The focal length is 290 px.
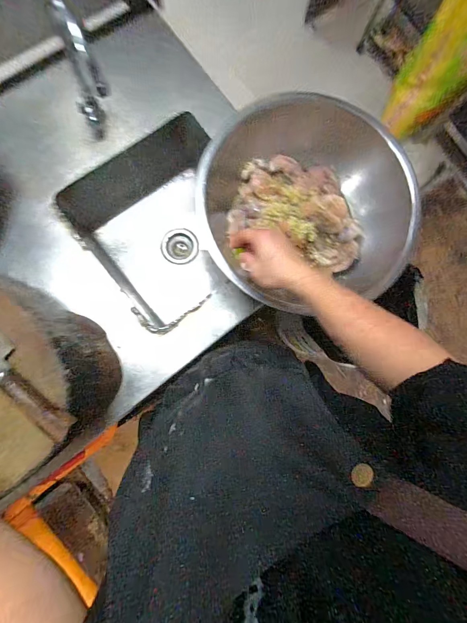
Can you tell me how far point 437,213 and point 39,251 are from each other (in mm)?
2306

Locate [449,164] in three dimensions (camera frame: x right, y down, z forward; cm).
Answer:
(130.5, -88.9, 178.4)

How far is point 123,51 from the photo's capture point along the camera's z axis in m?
0.76

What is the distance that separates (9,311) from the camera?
0.46m

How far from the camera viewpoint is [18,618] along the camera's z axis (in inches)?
12.87

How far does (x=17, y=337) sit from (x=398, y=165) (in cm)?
78.6

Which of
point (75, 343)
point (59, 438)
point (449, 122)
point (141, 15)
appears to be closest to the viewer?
point (59, 438)

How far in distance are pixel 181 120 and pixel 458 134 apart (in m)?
1.74

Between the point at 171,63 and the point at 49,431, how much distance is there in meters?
0.93

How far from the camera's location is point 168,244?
3.211ft

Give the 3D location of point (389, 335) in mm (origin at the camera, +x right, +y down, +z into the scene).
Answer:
(195, 30, 369)

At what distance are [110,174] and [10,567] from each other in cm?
78.2

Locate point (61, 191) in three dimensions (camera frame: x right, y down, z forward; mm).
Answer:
(-411, -286, 704)

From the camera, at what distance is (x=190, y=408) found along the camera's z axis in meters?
0.39

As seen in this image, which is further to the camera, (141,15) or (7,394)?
(141,15)

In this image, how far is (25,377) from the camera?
0.45 m

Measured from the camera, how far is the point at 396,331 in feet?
1.21

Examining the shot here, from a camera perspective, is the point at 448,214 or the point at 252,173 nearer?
the point at 252,173

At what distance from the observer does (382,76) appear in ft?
6.64

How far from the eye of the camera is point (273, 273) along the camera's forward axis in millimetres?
415

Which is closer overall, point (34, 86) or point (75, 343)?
point (75, 343)

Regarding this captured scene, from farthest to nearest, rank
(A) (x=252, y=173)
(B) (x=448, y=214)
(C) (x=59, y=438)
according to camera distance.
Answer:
(B) (x=448, y=214) > (A) (x=252, y=173) > (C) (x=59, y=438)

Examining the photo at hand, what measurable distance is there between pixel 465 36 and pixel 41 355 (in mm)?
2116
